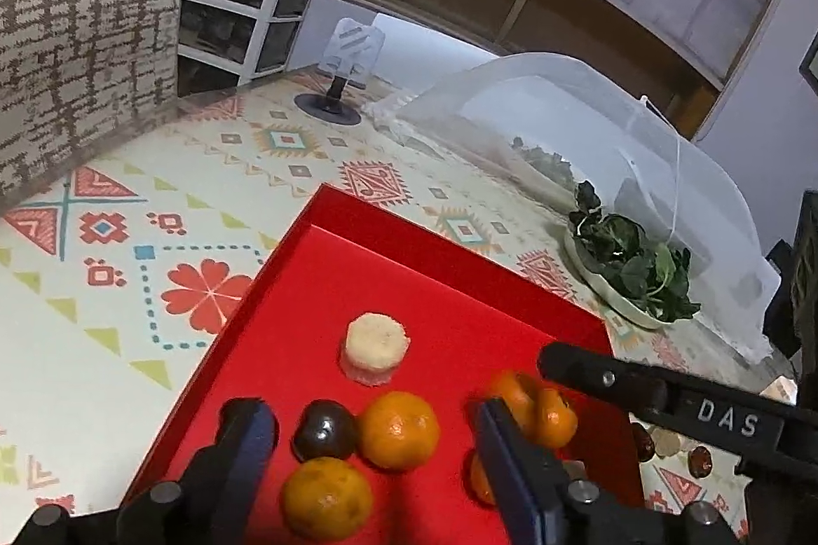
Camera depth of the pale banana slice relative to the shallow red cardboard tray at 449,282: closer.
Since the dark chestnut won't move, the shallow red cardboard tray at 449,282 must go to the left in the image to meet it.
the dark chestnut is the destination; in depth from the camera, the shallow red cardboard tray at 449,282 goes closer
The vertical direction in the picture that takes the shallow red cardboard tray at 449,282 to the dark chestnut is down.
